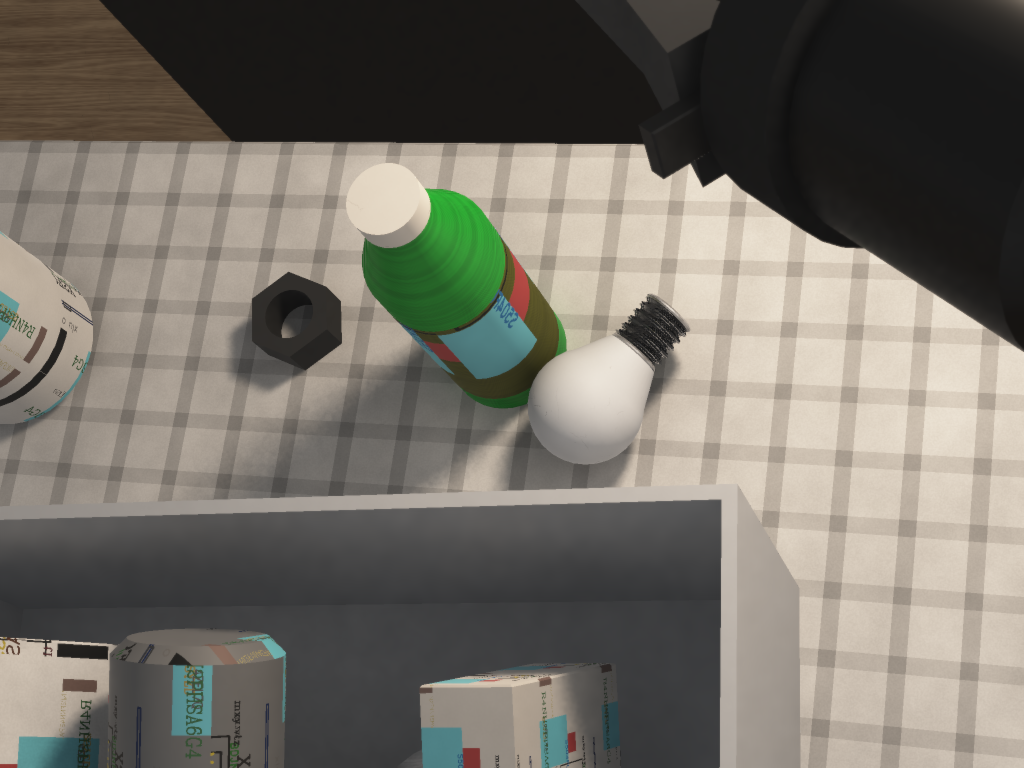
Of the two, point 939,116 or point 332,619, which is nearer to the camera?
point 939,116

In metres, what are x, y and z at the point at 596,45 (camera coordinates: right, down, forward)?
(0.063, -0.253, 1.342)

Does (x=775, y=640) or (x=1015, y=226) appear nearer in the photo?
(x=1015, y=226)

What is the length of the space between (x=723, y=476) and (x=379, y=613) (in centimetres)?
16.9

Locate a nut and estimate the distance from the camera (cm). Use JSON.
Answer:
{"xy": [279, 308], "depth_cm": 87.6}

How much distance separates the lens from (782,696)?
0.705m

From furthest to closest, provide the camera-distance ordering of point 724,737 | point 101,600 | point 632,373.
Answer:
point 101,600 → point 632,373 → point 724,737

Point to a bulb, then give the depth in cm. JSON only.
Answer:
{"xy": [603, 386], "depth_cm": 77.6}

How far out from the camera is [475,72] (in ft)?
4.634

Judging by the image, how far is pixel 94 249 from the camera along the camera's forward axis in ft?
3.050

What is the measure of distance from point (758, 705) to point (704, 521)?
0.068 m

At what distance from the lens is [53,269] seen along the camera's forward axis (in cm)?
93.3

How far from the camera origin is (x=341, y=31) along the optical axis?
4.519ft

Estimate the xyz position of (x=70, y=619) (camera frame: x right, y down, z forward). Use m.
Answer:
(-0.212, 0.113, 0.862)

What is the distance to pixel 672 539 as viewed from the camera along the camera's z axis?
677 mm

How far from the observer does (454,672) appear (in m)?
0.801

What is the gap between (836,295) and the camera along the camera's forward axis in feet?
2.660

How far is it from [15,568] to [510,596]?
0.216 metres

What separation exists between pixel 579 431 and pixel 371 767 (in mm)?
177
